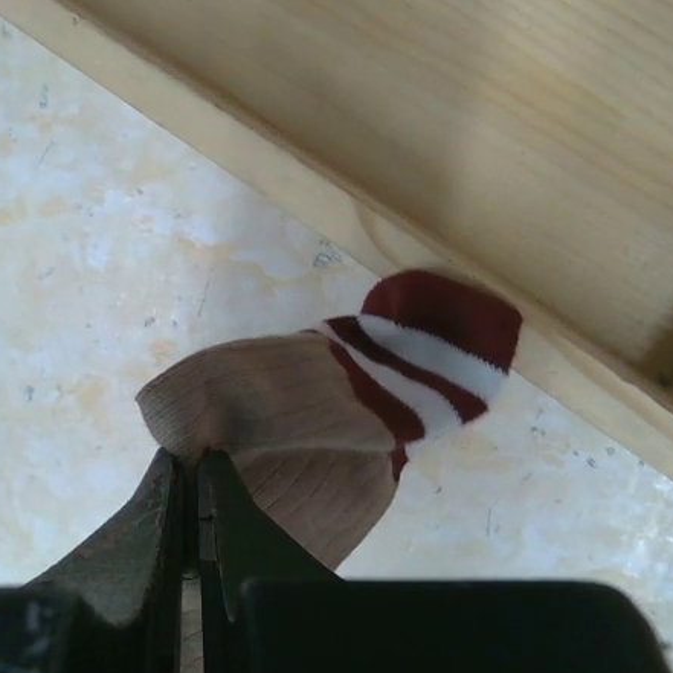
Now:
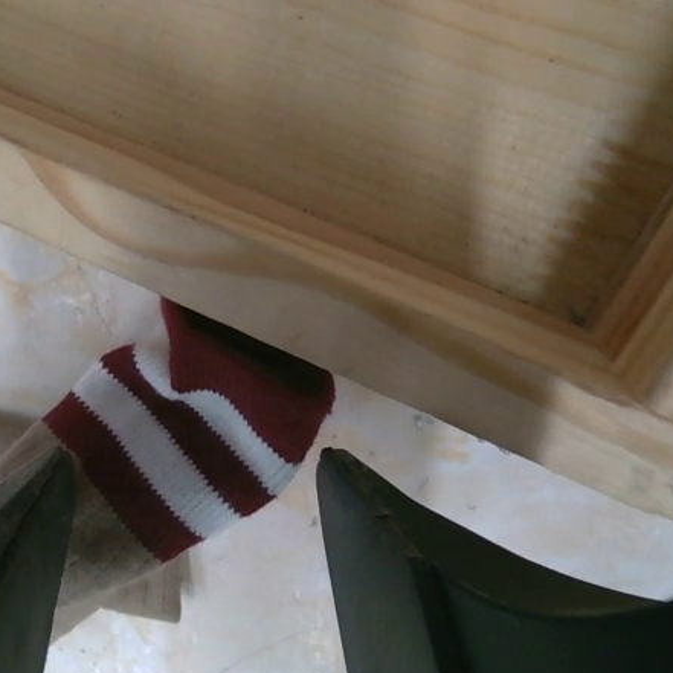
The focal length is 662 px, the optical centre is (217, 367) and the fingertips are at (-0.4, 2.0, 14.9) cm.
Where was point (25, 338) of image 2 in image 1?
[260, 316]
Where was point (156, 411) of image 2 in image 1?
[374, 354]
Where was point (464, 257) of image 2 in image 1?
[596, 326]
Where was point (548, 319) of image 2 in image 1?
[645, 376]
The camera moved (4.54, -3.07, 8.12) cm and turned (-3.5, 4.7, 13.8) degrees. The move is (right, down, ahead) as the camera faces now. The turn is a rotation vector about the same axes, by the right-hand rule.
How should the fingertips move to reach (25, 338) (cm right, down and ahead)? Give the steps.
Same point in image 1: (260, 316)
Lens distortion: small
Without the rotation = (260, 316) rotated by (3.5, -4.7, -13.8) degrees = (188, 273)
Disparity in x = 188 - 25 = 163 px
Pixels from centre = 188 - 217 = -29 px
Depth = (focal length * move right - pixels from centre * move ahead) / disparity = (662 * 4.54 - (-29) * 8.12) / 163 = (3005.48 - (-235.48)) / 163 = 3240.96 / 163 = 19.9 cm
Right of the camera = (x - centre x) * depth / focal length = (25 - 217) * 19.9 / 662 = -5.8 cm
Down from the camera = (y - centre y) * depth / focal length = (338 - 367) * 19.9 / 662 = -0.9 cm
Offset = (right, down, depth) - fingertips = (-5.8, -0.9, 19.9) - (-0.4, 2.0, 14.9) = (-5.4, -2.9, 5.0) cm
Between the fingers? no
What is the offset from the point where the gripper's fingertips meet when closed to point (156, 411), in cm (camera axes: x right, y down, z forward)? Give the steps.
Same point in image 1: (374, 354)
Lens distortion: small
Without the rotation = (374, 354) rotated by (3.5, -4.7, -13.8) degrees = (306, 284)
Disparity in x = 306 - 156 = 150 px
Pixels from centre = 306 - 217 = 89 px
Depth = (focal length * move right - pixels from centre * move ahead) / disparity = (662 * 4.54 - 89 * 8.12) / 150 = (3005.48 - 722.68) / 150 = 2282.8 / 150 = 15.2 cm
Right of the camera = (x - centre x) * depth / focal length = (156 - 217) * 15.2 / 662 = -1.4 cm
Down from the camera = (y - centre y) * depth / focal length = (411 - 367) * 15.2 / 662 = 1.0 cm
Offset = (right, down, depth) - fingertips = (-1.4, 1.0, 15.2) - (-0.4, 2.0, 14.9) = (-1.0, -1.0, 0.3) cm
Between the fingers? maybe
